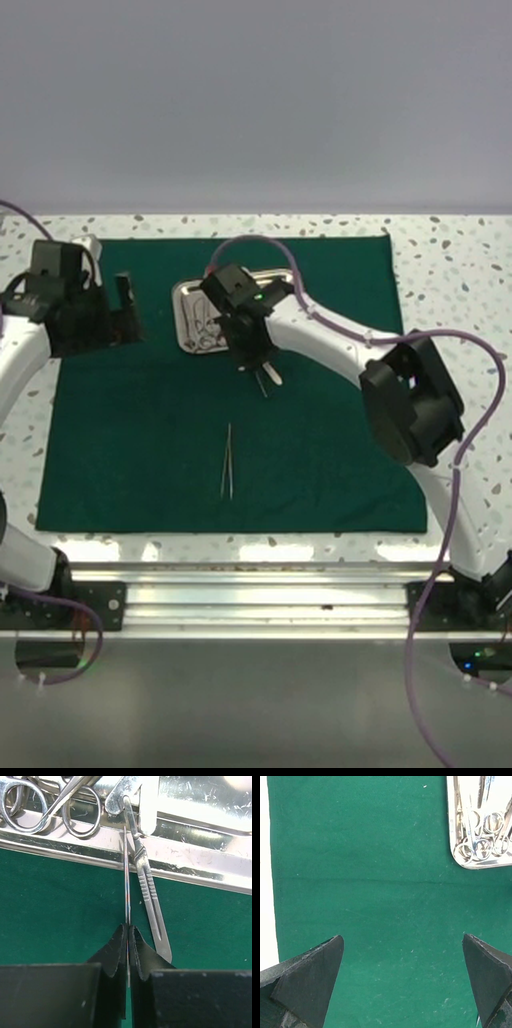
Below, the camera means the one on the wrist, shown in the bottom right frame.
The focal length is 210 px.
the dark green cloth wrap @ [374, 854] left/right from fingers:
left by 3.9 centimetres
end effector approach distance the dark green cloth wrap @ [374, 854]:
12.9 centimetres
